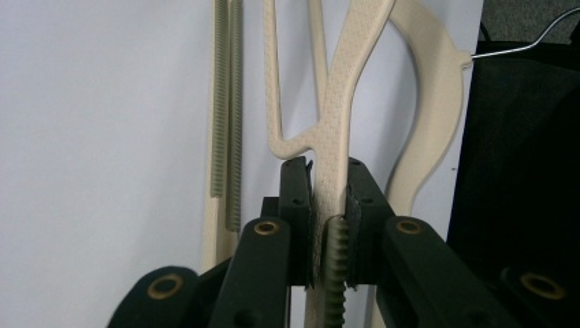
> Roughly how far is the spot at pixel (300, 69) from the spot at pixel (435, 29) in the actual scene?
74 mm
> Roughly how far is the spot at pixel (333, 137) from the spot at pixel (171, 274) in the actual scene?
55 mm
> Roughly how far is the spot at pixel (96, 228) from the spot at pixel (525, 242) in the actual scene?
252 mm
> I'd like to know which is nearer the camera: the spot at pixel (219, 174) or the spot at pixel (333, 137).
the spot at pixel (333, 137)
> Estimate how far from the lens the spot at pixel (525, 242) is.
175 mm
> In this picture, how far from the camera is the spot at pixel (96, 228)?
170 mm
